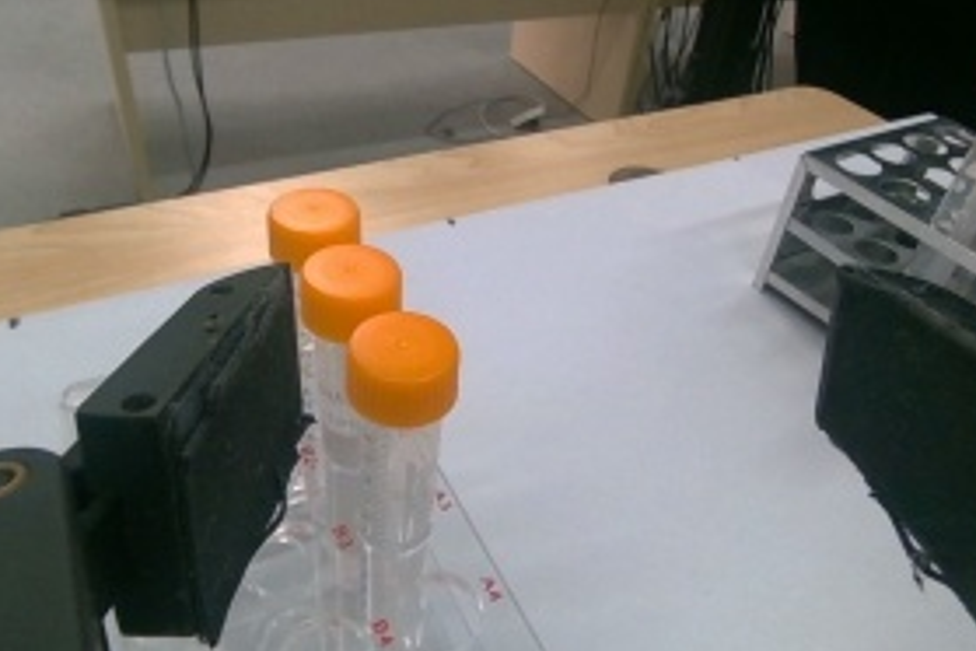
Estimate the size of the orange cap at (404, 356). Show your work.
True size ≈ 2.1 cm
Opposite edges: (404, 313), (404, 425)
Size in the image = 425 − 313 = 112 px
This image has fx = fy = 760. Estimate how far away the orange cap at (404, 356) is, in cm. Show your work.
Distance = focal length × true size ÷ size in the image = 760 × 2.1 ÷ 112 = 14.2 cm
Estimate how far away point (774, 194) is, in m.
0.445
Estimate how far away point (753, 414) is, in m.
0.303
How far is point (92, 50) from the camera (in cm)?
219.7
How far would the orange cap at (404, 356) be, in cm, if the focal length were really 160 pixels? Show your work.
Distance = focal length × true size ÷ size in the image = 160 × 2.1 ÷ 112 = 3.0 cm
